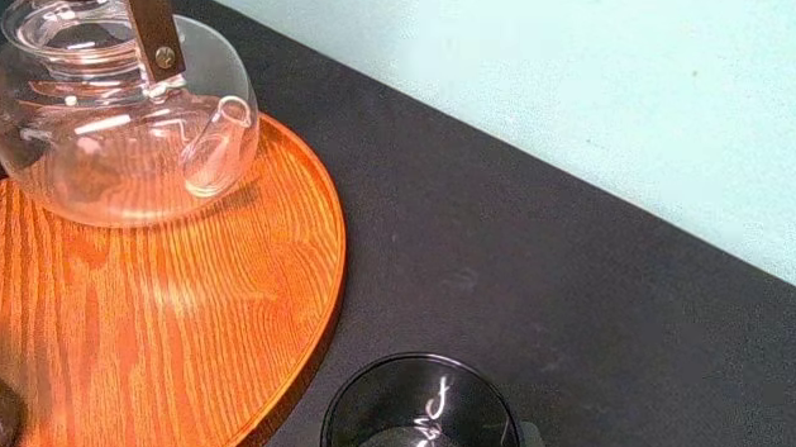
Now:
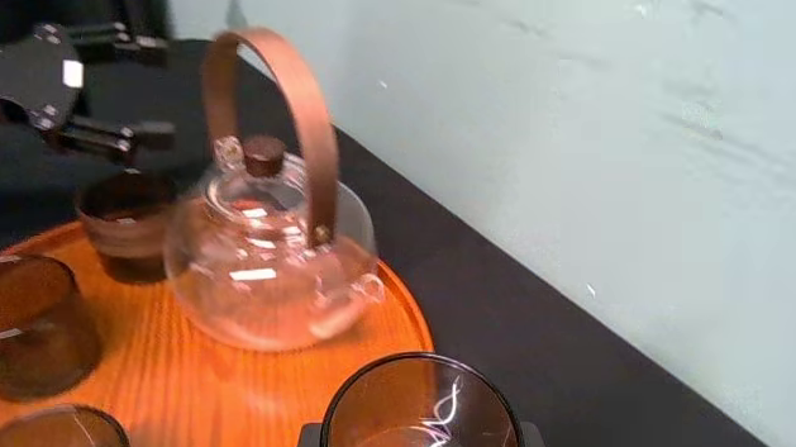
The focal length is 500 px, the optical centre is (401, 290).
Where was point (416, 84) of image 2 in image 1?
out of view
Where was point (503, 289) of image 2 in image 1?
[414, 135]
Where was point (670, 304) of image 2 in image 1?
[591, 113]
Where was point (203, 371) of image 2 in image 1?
[69, 262]
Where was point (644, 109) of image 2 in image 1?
out of view
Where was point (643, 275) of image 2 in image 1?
[560, 86]
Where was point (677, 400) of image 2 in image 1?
[609, 216]
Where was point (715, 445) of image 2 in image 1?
[650, 251]
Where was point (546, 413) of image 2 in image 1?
[473, 247]
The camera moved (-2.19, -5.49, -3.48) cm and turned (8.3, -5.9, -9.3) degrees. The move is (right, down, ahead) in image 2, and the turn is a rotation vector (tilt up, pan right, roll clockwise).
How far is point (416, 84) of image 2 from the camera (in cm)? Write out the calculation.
In image 1: out of view, so can't triangulate
Depth by eye: about 47.4 cm
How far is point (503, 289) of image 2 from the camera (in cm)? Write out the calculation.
In image 1: (414, 135)
Lens distortion: small
Without the rotation = (414, 135) rotated by (-8.3, 5.9, 9.3) degrees = (483, 218)
Shift in y = 218 - 289 = -71 px
Pixels from centre = 218 - 290 = -72 px
Depth = (focal length * move down - pixels from centre * move ahead) / shift = (500 * (-5.49) - (-72) * (-3.48)) / (-71) = (-2745 - 250.56) / (-71) = -2995.56 / (-71) = 42.2 cm
